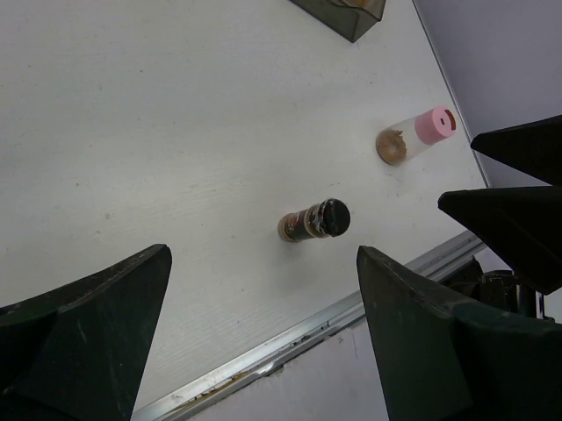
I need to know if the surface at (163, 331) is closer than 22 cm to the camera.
no

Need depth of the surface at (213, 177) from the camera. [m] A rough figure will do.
The depth is 0.43 m.

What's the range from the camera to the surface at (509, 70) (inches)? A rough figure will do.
It's roughly 25 in from the lens.

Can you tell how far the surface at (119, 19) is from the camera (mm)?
Roughly 418 mm from the viewpoint.

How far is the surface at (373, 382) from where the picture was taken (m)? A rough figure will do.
Around 0.47 m.

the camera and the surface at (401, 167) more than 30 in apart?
no

